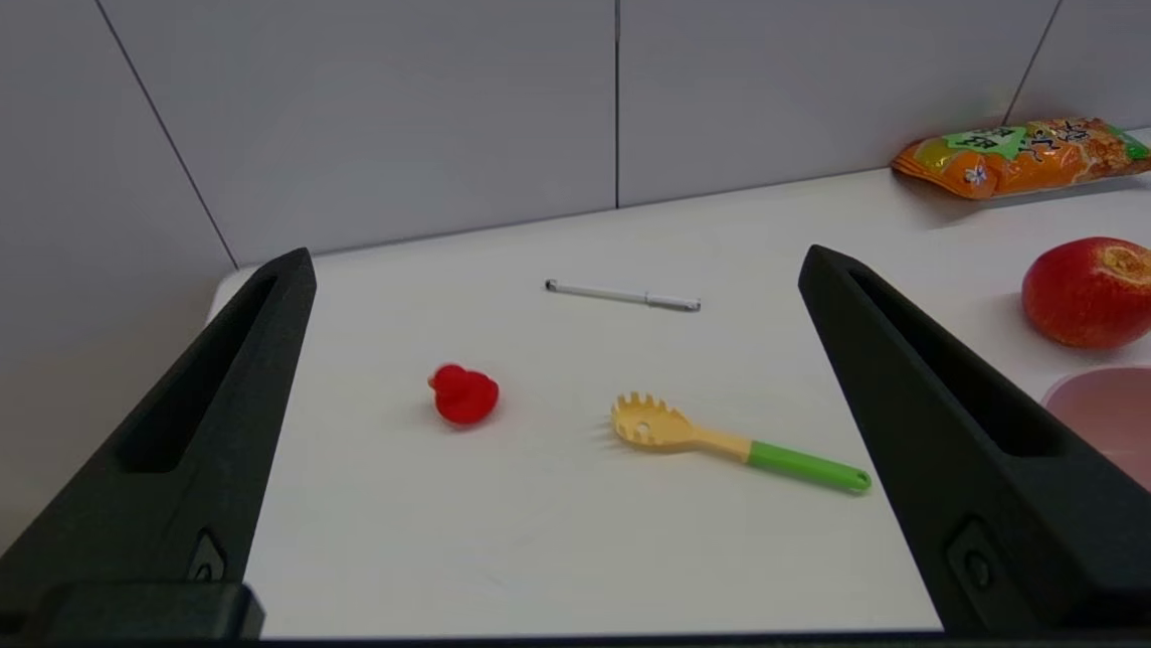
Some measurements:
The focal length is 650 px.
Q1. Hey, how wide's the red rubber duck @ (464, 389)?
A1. 5.1 centimetres

